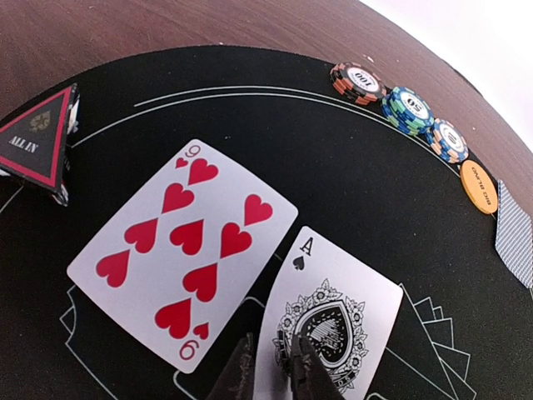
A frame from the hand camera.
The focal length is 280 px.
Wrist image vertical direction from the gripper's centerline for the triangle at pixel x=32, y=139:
Up
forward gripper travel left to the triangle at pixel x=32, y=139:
35 millimetres
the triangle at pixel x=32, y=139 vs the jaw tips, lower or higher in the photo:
Higher
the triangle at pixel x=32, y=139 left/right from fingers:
Left: 111 millimetres
